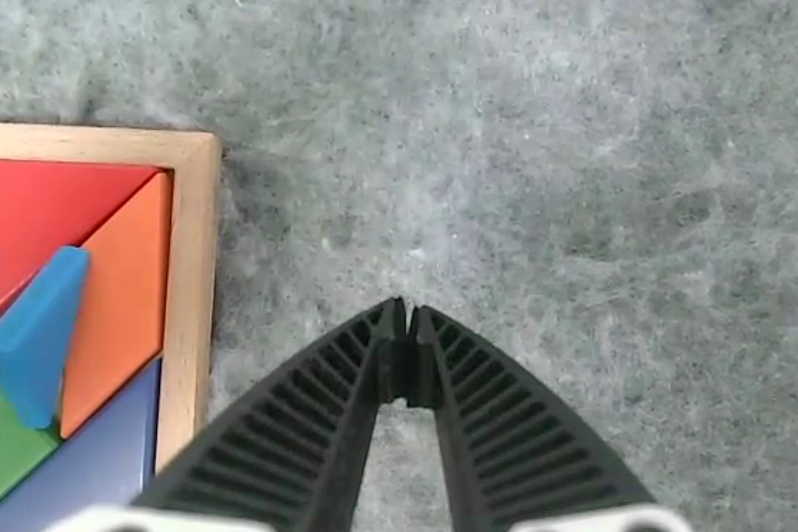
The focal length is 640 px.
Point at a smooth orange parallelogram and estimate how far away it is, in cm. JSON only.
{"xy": [117, 333], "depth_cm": 17.7}
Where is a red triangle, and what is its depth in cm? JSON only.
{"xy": [42, 205], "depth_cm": 17.9}
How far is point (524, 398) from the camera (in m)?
0.102
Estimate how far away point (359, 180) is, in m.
0.191
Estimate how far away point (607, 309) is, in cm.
18.9
